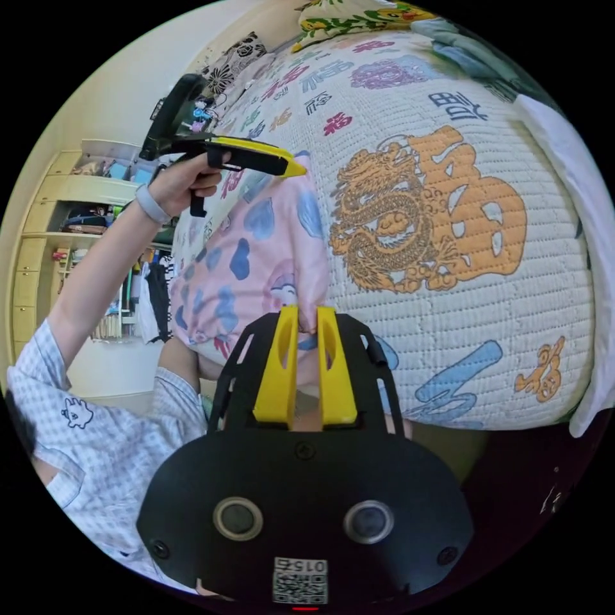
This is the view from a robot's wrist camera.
- What distance separates pixel <199, 356> from the camera, in mm?
= 701
- Please compare pixel <346, 396> and pixel <375, 291> and say which is nearer to the camera.
= pixel <346, 396>
- How far off is pixel <407, 192> from whoever took this picture, in mm?
= 140
- What's the straight distance from pixel <377, 240> over to pixel <435, 214>, in mm?
= 64
- How far is pixel <377, 240> from where the picture was taken, in mm?
= 162
- how far away is pixel <435, 214> from the camera in this shot
Report lengths in mm.
= 126
- Taking depth into account, what's the distance between pixel <375, 291> and pixel <199, 356>, in mm?
= 784
